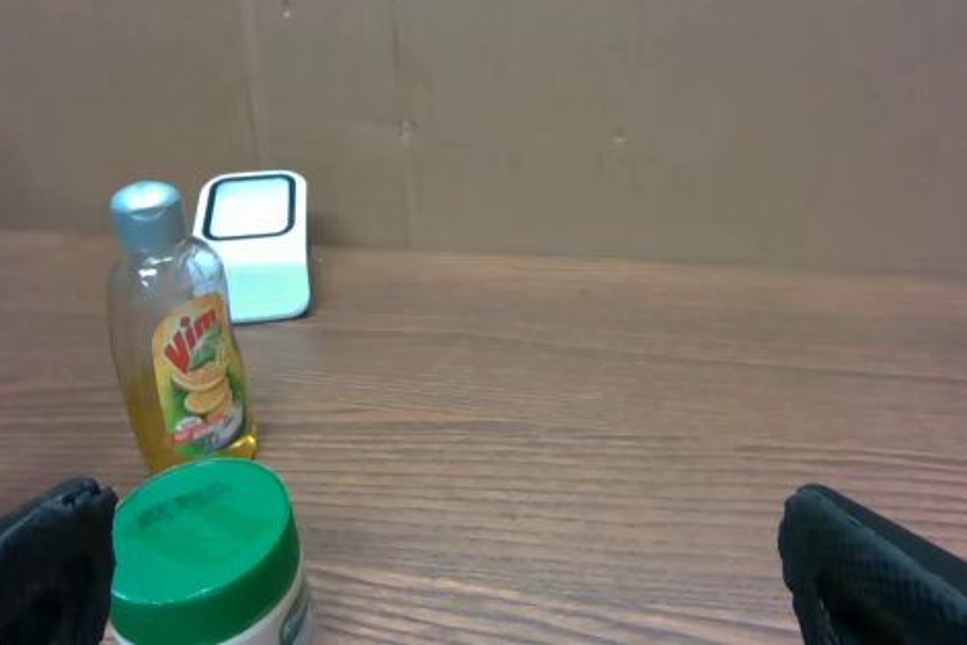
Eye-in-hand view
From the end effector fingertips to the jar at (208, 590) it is 6.0 inches.
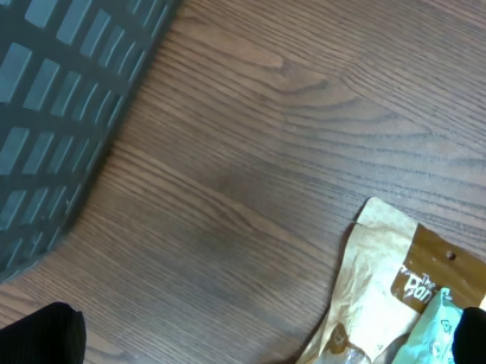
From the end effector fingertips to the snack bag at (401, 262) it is 8.7 inches.
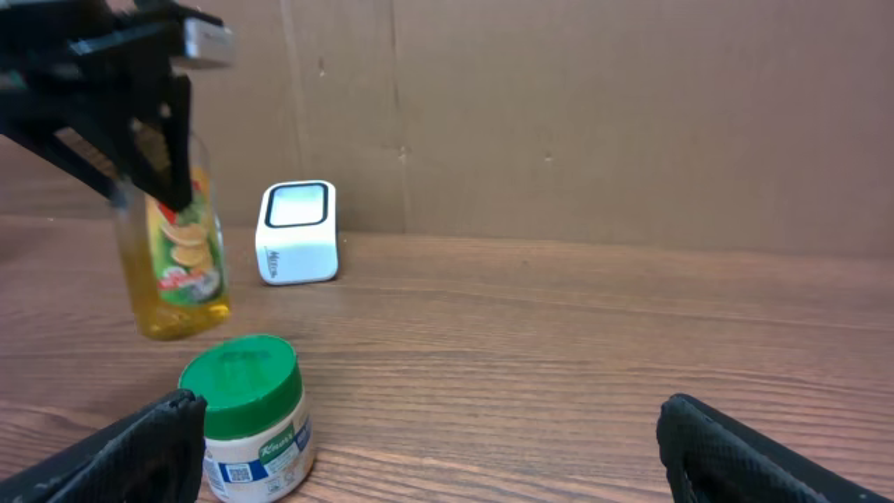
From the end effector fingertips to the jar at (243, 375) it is 8.1 inches.
